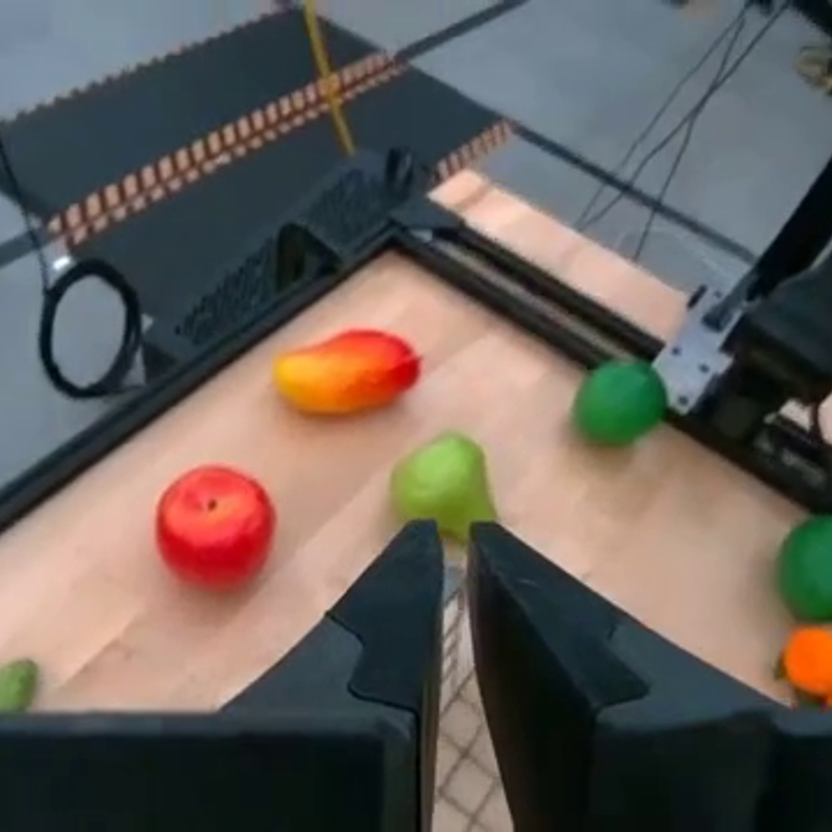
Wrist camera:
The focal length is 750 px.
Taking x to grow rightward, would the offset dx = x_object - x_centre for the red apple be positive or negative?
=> negative
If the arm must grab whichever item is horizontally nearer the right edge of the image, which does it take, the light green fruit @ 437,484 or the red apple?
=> the light green fruit
